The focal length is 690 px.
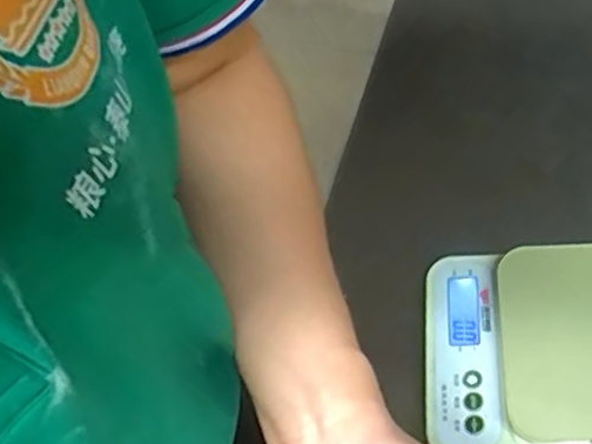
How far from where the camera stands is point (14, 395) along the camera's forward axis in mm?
203

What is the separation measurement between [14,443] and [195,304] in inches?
3.83

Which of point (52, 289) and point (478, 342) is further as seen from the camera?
point (478, 342)

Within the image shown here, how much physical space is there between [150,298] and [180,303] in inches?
1.07

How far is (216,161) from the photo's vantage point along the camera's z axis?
366 millimetres

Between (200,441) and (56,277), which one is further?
(200,441)

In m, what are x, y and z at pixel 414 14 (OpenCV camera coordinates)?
(0.138, -0.238, 0.781)

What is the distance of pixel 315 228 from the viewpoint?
14.50 inches

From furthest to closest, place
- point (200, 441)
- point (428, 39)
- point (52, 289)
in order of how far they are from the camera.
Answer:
point (428, 39) → point (200, 441) → point (52, 289)

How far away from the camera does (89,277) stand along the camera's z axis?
0.219m

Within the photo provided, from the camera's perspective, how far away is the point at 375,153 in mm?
841

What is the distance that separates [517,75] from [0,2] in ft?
1.900

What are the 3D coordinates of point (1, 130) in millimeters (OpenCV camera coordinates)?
(-68, -23, 193)

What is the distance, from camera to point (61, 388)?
0.211 metres

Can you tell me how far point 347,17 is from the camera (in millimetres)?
2008

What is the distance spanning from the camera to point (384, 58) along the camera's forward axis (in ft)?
2.620

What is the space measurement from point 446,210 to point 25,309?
0.624 m

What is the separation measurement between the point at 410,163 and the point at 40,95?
0.637m

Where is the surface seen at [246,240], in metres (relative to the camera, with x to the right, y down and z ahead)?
(-0.020, 0.009, 0.357)

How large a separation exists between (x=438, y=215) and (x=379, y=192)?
91 mm

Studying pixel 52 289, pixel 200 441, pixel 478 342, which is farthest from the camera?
pixel 478 342

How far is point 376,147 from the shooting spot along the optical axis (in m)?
0.838
